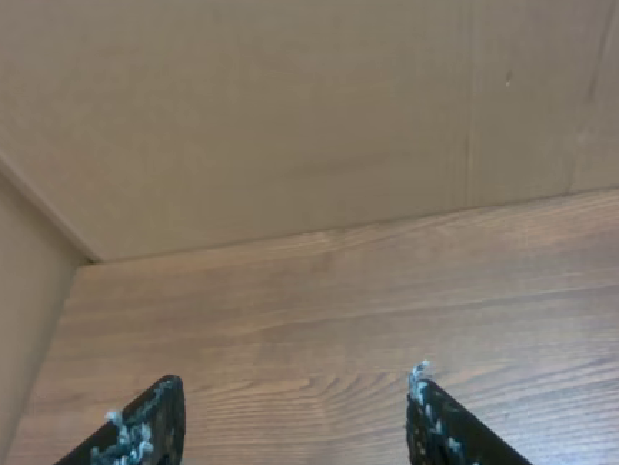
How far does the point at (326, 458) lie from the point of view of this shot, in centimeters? 56.8
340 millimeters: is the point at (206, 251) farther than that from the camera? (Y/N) Y
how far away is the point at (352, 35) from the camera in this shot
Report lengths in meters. 0.527
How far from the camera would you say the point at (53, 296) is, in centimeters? 84.0
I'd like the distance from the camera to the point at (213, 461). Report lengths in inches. 23.6
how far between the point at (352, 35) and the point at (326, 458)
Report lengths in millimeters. 504
